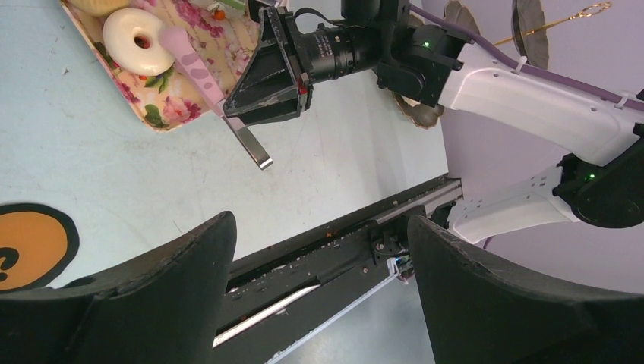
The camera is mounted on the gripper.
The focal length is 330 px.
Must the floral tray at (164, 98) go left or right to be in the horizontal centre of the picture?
right
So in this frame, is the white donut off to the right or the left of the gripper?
left
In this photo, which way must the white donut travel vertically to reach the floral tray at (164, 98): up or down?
down
